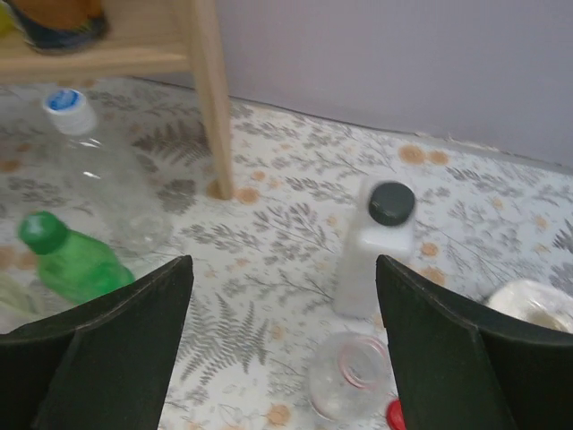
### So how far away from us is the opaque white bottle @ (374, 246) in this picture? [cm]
26.7 centimetres.

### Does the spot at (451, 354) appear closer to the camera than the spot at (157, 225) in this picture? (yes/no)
Yes.

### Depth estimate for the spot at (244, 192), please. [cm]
49.3 centimetres.

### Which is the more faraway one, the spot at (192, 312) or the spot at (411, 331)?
The spot at (192, 312).

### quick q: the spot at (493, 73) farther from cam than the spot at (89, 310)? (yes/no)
Yes.

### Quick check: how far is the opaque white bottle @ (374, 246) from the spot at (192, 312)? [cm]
23.5 centimetres.

